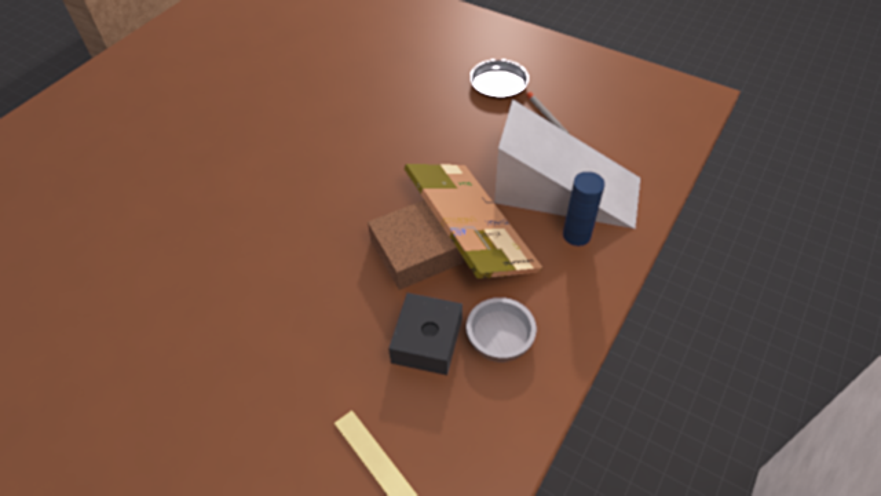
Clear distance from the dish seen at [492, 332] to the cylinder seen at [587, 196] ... 4.2 inches
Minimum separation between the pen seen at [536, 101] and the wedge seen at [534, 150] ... 1.4 inches
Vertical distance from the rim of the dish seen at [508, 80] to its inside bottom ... 0.4 inches
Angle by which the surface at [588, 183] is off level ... 0°
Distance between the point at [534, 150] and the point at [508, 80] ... 8.3 inches
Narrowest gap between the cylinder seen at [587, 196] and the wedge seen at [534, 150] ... 0.4 inches
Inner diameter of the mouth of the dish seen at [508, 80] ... 2.9 inches
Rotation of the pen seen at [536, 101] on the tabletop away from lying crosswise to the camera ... 63°
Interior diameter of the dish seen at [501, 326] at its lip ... 2.2 inches
